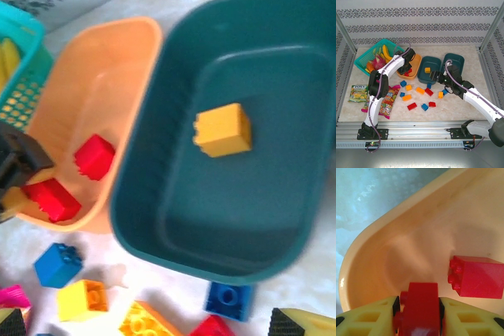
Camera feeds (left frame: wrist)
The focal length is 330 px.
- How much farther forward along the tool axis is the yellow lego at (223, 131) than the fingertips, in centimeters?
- Approx. 21.6 cm.
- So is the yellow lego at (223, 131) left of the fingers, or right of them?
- Right.
